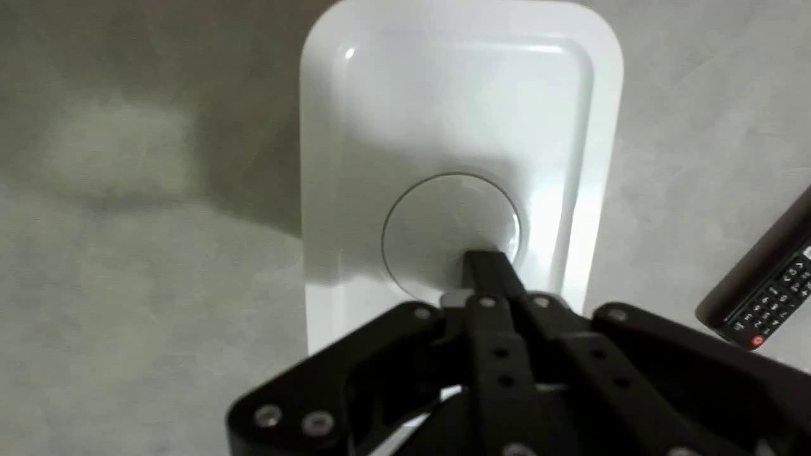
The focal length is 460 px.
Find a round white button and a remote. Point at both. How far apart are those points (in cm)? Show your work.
Round white button: pixel (452, 217), depth ≈ 17.1 cm
Remote: pixel (761, 292), depth ≈ 35.7 cm
Gap in the image plane ≈ 26.1 cm
Depth gap = 35.7 - 17.1 = 18.6 cm
Straight-line distance = sqrt(gap in the image plane^2 + depth gap^2) = sqrt(26.1^2 + 18.6^2) = 32.0 cm
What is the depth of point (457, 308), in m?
0.133
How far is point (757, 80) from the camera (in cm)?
32.3
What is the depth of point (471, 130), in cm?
16.2
